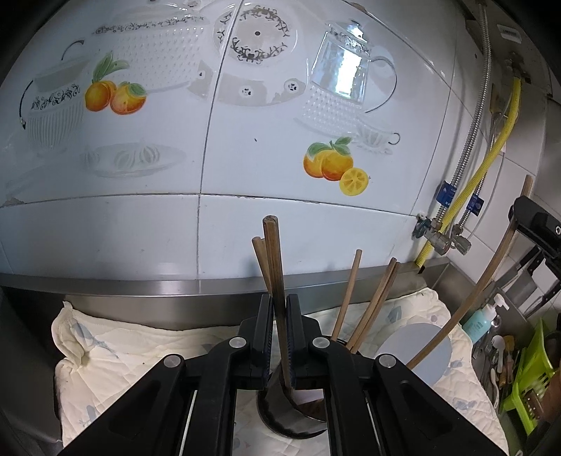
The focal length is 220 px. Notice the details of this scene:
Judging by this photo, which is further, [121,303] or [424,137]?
[424,137]

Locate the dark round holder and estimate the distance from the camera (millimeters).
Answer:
[281,421], 176 millimeters

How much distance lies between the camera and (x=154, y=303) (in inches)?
8.42

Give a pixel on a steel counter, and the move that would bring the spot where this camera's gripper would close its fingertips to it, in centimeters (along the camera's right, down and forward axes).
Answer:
[140, 288], offset (-16.3, 1.7, 8.0)

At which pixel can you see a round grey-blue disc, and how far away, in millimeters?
(409, 341), 179 millimeters

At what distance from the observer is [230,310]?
260 millimetres

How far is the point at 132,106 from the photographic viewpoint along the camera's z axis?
122 mm

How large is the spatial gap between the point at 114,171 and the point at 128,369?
0.825 feet

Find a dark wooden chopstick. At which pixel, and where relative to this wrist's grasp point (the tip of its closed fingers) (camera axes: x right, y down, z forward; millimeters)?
[275,281], offset (-3, -13, -7)

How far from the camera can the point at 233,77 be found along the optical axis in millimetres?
140

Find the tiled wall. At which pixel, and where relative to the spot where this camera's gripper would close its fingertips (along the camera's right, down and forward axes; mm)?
(210, 140), offset (-61, -125, 38)

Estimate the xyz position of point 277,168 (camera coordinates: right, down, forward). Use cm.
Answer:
(-0.4, -7.5, 20.6)

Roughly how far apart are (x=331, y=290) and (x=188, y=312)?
203 mm

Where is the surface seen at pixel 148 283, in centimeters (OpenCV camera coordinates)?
(-15.7, 4.8, 22.0)

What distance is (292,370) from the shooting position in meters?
0.072

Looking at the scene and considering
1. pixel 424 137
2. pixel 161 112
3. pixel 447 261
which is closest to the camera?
pixel 161 112

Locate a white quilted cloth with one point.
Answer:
[105, 351]

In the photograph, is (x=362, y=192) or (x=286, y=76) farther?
(x=362, y=192)

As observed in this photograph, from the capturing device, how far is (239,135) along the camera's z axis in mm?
175

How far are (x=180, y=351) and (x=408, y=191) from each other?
415 mm

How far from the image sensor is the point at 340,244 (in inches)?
11.96

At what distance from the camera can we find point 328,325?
0.337 meters

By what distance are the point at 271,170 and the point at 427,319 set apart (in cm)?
49.2
